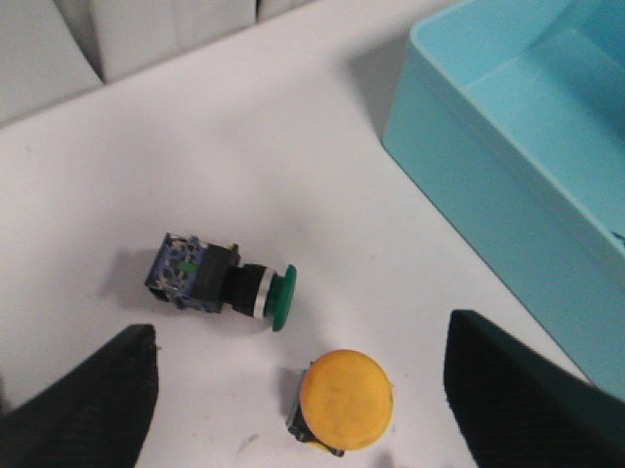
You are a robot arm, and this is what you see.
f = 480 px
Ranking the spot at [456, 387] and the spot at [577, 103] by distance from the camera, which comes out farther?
The spot at [577, 103]

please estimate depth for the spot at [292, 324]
11.3in

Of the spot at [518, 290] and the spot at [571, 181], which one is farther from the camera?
The spot at [571, 181]

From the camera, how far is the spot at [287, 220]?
12.3in

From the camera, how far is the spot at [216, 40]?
14.3in

